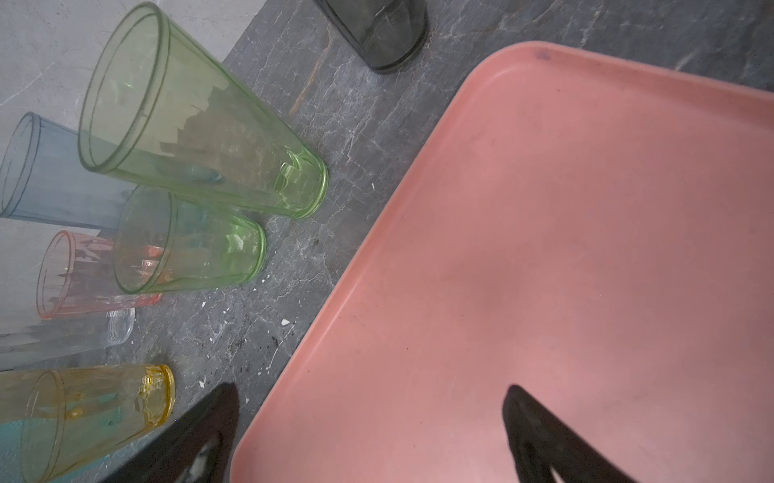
1. Give me the direct distance from the tray at pixel x=562, y=262 to the green tumbler at pixel x=178, y=129.
around 21.1 cm
